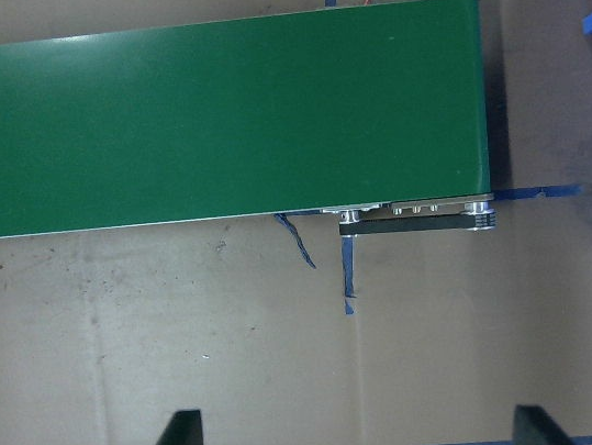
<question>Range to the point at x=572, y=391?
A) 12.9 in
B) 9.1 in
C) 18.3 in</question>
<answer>C</answer>
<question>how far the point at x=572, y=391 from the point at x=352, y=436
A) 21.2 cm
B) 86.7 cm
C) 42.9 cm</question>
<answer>A</answer>
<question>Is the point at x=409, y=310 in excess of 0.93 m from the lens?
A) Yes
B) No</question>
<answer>B</answer>
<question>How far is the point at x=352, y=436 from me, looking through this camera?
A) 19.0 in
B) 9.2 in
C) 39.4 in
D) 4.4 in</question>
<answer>A</answer>
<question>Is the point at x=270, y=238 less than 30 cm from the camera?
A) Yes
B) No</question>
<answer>B</answer>
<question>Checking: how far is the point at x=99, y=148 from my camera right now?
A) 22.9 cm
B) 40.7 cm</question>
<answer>B</answer>
